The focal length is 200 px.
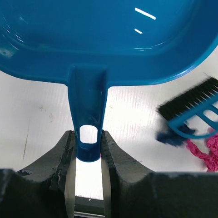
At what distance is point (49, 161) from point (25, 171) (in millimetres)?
14

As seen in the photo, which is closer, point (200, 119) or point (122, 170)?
point (122, 170)

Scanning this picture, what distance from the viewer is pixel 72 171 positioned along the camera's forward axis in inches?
4.42

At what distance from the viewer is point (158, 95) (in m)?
0.314

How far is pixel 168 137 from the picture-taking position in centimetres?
32.0

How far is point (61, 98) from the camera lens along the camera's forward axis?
0.949 feet

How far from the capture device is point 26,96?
0.919ft

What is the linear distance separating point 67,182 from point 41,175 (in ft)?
0.105

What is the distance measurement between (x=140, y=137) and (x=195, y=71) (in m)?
0.136

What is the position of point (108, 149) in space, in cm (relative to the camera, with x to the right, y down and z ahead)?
(0.0, 2.2, 10.4)

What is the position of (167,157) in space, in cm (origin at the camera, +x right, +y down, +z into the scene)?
(9.4, 7.9, 32.2)

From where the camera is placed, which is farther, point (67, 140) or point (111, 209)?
point (67, 140)

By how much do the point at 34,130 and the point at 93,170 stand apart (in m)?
0.110

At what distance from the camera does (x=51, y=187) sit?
0.060 metres

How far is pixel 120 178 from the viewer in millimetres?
63

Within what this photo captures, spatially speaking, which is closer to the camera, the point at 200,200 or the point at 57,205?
the point at 200,200

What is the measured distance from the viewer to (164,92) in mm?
316
